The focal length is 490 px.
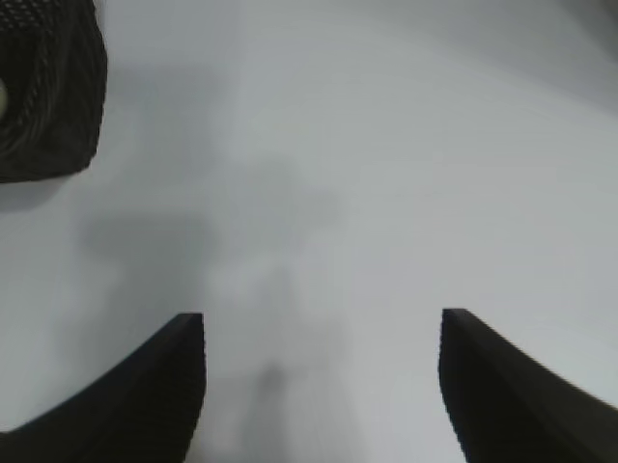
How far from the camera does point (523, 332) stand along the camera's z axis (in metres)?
0.308

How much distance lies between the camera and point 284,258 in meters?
0.341

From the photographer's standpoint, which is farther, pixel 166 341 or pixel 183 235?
pixel 183 235

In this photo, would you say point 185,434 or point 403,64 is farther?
point 403,64

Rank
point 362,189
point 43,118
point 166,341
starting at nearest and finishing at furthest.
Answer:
point 166,341, point 43,118, point 362,189

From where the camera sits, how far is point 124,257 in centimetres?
34.8

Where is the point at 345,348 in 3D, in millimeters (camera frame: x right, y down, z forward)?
(21, 80, 310)

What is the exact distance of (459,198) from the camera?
35.3 centimetres

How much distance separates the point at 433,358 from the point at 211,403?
0.450 feet

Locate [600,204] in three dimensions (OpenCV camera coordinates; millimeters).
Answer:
(198, -11, 344)

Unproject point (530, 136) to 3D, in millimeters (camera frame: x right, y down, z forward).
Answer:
(164, -63, 374)

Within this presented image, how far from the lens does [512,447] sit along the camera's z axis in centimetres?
8.3

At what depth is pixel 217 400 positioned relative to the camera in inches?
11.88

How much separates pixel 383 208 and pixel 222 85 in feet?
0.561

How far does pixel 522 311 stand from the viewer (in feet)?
1.030

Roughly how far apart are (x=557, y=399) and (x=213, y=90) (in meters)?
0.375

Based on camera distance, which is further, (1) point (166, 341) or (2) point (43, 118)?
(2) point (43, 118)

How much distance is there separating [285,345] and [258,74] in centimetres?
22.5

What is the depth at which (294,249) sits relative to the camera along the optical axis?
34.3 cm

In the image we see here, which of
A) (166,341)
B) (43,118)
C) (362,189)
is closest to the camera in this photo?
(166,341)

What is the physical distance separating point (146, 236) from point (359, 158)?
0.166m

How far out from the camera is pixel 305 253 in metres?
0.342

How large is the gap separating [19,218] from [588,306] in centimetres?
39.5
